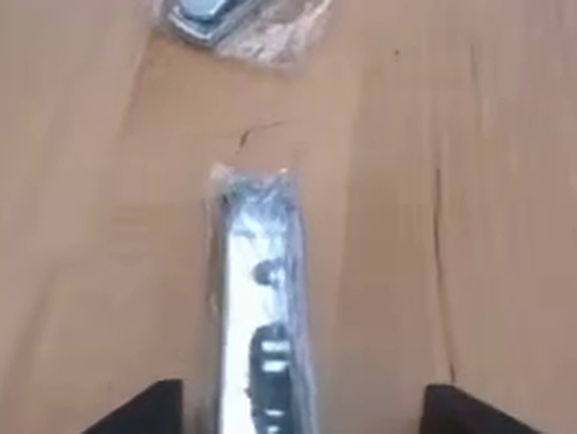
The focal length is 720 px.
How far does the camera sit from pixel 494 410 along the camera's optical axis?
0.306 feet

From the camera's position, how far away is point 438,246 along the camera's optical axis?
131mm

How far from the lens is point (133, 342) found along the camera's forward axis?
116mm

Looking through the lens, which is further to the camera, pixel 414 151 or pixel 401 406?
pixel 414 151

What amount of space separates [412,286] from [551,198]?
0.115 ft

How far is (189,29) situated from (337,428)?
89 millimetres

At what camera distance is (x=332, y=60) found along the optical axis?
156 mm

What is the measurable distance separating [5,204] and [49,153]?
14 mm

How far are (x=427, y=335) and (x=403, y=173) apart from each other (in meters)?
0.034

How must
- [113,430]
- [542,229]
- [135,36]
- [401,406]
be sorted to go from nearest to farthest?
[113,430], [401,406], [542,229], [135,36]

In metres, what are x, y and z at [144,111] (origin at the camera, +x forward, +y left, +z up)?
(0.144, 0.029, 0.021)

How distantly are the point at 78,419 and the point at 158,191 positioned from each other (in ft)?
0.148

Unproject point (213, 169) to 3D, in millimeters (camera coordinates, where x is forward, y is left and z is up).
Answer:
(137, 14, 9)

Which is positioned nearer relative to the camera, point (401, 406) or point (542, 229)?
point (401, 406)

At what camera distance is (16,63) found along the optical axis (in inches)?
5.88

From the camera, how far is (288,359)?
10.5 cm

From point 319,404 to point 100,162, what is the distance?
62 mm

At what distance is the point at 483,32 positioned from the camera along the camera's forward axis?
16.5 cm

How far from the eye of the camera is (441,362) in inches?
4.65

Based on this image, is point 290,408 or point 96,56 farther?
point 96,56

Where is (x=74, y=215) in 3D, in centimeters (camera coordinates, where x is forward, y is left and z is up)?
(12.9, 3.9, 0.0)

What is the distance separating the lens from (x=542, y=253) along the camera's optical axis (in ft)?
0.433

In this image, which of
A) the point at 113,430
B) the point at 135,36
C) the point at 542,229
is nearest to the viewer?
the point at 113,430
